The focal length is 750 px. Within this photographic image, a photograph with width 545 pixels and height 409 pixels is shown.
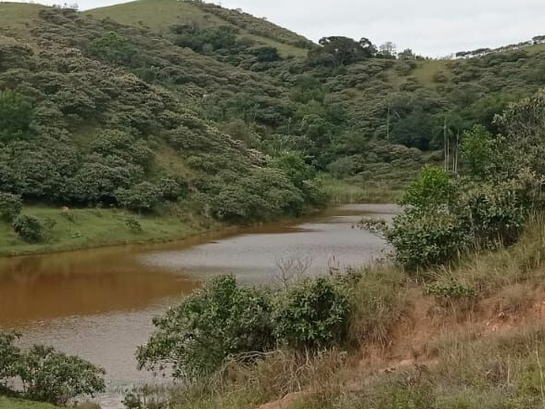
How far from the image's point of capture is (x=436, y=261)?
15211mm

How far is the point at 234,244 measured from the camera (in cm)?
4637

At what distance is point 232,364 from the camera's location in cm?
1294

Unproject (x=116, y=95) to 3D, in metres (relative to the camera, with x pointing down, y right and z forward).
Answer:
(-9.77, -14.00, 66.32)

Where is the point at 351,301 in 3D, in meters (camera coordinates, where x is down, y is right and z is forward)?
(1.71, 1.32, 13.71)

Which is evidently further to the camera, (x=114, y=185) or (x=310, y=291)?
(x=114, y=185)

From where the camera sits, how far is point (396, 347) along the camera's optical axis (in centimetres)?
1289

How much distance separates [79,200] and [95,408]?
35868mm

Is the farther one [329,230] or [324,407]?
[329,230]

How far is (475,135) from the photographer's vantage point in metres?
47.2

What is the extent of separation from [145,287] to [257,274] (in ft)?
16.6

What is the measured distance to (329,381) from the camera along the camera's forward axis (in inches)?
404

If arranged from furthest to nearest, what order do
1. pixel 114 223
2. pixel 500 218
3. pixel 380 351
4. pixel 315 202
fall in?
pixel 315 202
pixel 114 223
pixel 500 218
pixel 380 351

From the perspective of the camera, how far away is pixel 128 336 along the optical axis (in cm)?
2281

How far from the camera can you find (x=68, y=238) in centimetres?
4446

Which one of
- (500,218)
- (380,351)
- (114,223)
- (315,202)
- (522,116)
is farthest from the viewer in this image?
(315,202)

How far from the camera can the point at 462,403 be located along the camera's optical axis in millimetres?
6923

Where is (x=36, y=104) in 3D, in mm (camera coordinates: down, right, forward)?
(-8096, -18854, 58157)

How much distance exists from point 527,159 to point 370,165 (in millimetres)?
67420

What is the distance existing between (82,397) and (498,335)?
1010cm

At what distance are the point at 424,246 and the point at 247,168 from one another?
1963 inches

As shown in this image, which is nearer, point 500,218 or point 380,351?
point 380,351

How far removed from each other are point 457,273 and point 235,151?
54354 millimetres
